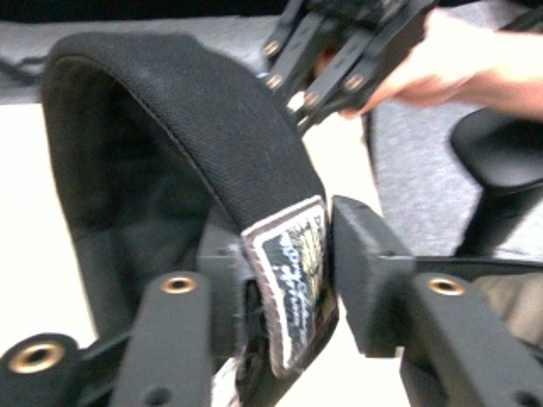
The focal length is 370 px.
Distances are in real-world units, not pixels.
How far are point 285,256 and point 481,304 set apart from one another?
0.040 meters

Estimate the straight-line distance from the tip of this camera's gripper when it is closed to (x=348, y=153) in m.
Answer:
0.261

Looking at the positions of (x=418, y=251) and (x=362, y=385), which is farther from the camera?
(x=418, y=251)

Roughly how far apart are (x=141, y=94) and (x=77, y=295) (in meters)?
0.257

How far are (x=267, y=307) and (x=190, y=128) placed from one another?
4.4cm

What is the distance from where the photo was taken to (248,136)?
0.089 metres

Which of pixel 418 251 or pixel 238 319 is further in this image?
pixel 418 251

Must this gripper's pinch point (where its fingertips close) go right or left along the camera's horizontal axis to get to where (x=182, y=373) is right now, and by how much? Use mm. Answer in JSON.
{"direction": "left", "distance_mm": 17}

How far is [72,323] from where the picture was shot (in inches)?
10.78

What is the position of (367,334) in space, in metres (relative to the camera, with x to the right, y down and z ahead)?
(0.021, 0.029, 0.081)

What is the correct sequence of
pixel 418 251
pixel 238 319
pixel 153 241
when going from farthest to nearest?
pixel 418 251
pixel 153 241
pixel 238 319

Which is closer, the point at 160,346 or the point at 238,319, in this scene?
the point at 160,346

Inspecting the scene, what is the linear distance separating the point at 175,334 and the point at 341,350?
0.790 feet

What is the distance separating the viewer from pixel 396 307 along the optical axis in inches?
3.12

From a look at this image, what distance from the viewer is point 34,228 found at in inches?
12.30

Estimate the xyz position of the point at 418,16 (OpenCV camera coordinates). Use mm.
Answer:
(75, -96, 190)

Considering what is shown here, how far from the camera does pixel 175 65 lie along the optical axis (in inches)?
3.47

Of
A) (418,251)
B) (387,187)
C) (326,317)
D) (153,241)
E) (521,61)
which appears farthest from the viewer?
(387,187)

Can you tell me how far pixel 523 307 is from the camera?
37.5cm

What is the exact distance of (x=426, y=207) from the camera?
110.3cm

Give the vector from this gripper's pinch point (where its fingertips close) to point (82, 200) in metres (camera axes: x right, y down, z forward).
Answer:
(-0.104, -0.009, 0.074)

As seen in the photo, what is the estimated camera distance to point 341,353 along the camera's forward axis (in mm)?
270

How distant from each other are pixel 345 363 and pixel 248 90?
232 mm

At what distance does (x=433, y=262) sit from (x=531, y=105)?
0.822 feet

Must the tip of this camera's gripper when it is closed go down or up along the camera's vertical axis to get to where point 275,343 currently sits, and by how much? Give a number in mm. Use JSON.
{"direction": "down", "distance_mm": 25}

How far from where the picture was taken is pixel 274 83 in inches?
8.23

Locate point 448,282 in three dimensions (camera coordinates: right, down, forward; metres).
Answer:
(0.034, 0.015, 0.072)
